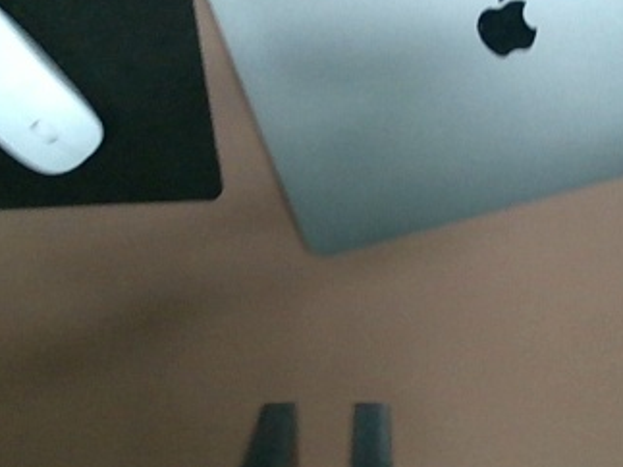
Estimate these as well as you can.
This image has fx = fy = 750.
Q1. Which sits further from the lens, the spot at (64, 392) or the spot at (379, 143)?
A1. spot at (64, 392)

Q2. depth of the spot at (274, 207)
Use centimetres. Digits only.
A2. 46.4

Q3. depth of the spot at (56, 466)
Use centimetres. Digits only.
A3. 57.6

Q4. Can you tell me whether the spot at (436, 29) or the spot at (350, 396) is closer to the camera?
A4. spot at (436, 29)

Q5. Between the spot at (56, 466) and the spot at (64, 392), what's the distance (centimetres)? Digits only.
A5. 6.6

